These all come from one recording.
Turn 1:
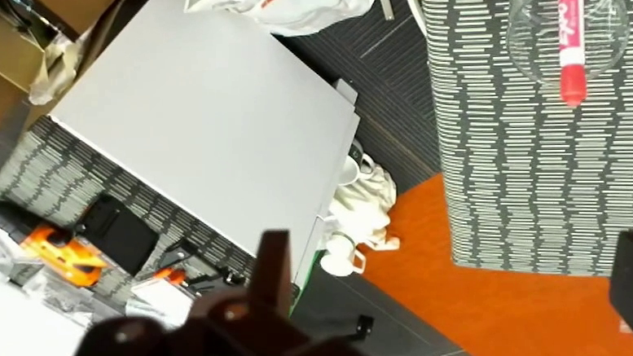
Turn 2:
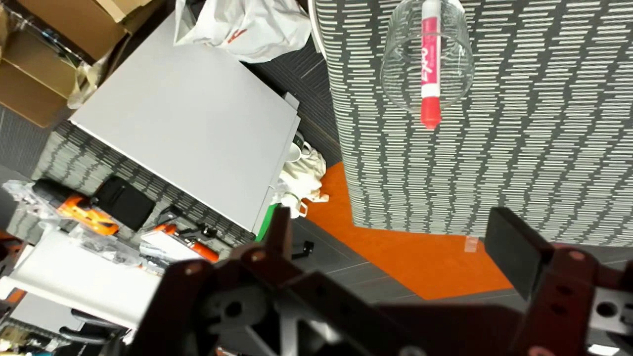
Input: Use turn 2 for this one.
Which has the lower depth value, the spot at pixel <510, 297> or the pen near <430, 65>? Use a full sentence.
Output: In the depth comparison of the spot at pixel <510, 297> and the pen near <430, 65>, the closer one is the pen near <430, 65>.
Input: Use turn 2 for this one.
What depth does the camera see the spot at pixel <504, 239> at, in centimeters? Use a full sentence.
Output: Along the camera's viewing axis, the spot at pixel <504, 239> is 14.4 cm out.
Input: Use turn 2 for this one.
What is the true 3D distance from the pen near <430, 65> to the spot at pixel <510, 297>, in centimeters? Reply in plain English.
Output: Straight-line distance, the pen near <430, 65> to the spot at pixel <510, 297>: 195.0 cm.
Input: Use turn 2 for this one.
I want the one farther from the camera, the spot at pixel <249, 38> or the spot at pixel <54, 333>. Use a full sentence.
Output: In terms of distance to the camera, between the spot at pixel <249, 38> and the spot at pixel <54, 333> the larger belongs to the spot at pixel <54, 333>.
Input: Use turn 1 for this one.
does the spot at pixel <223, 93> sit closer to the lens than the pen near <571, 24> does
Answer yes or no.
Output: no
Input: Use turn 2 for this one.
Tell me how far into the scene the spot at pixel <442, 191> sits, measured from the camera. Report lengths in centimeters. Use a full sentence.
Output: In camera coordinates, the spot at pixel <442, 191> has a depth of 55.7 cm.
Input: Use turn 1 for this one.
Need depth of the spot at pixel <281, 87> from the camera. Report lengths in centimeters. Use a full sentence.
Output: The spot at pixel <281, 87> sits 111.9 cm from the camera.
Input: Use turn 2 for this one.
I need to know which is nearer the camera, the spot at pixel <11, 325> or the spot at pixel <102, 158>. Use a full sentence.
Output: Of the spot at pixel <11, 325> and the spot at pixel <102, 158>, the shallower in depth is the spot at pixel <102, 158>.
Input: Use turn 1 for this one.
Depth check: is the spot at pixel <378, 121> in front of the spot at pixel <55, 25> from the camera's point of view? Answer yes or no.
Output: no
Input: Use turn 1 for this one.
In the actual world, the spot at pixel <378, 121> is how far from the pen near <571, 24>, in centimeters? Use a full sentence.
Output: The distance of the spot at pixel <378, 121> from the pen near <571, 24> is about 90.4 cm.
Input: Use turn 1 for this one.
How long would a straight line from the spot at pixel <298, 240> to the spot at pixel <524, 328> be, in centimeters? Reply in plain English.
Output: Straight-line distance, the spot at pixel <298, 240> to the spot at pixel <524, 328>: 105.0 cm.
